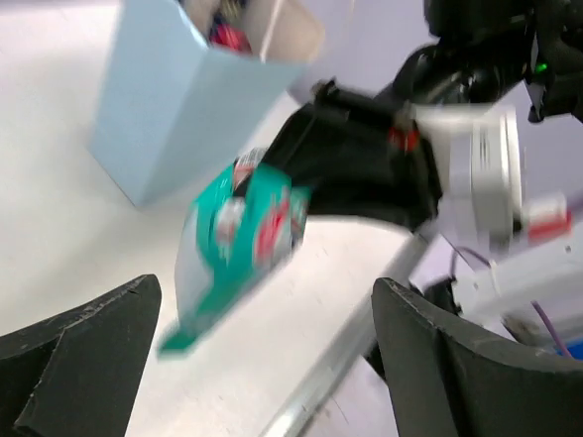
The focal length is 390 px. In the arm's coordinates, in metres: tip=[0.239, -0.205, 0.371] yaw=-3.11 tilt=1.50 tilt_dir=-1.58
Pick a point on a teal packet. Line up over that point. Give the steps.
Teal packet: at (238, 238)
Where the gripper would land: (113, 424)
Offset right in the picture: about 0.005 m
Offset up in the picture: about 0.050 m
Picture right, in the arm's axes = (cos(yaw), sin(yaw)) = (cos(-3.11), sin(-3.11)) = (-1.000, -0.032)
Picture up, in the arm's axes = (-sin(yaw), cos(yaw)) = (0.032, -1.000)
Move = offset right * picture right + offset up * picture up = 0.005 * (-1.000, -0.032) + 0.050 * (0.032, -1.000) = (-0.003, -0.050) m
Goal = tip + move = (0.239, -0.205) + (-0.003, -0.050) = (0.236, -0.255) m
Length of the move = sqrt((-0.003)^2 + (-0.050)^2) = 0.050 m
Already lined up (within 0.02 m)? 0.050 >= 0.02, so no
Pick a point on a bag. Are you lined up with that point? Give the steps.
Bag: at (182, 103)
Where the gripper would land: (113, 424)
Offset right in the picture: about -0.029 m (as if seen from straight overhead; perspective puts the point's pixel right of the landing spot)
Offset up in the picture: about 0.256 m
Picture right, in the arm's axes = (cos(yaw), sin(yaw)) = (cos(-3.11), sin(-3.11)) = (-1.000, -0.032)
Picture up, in the arm's axes = (-sin(yaw), cos(yaw)) = (0.032, -1.000)
Move = offset right * picture right + offset up * picture up = -0.029 * (-1.000, -0.032) + 0.256 * (0.032, -1.000) = (0.037, -0.255) m
Goal = tip + move = (0.239, -0.205) + (0.037, -0.255) = (0.276, -0.460) m
Length of the move = sqrt(0.037^2 + (-0.255)^2) = 0.258 m
Lined up (within 0.02 m)? 0.258 >= 0.02, so no
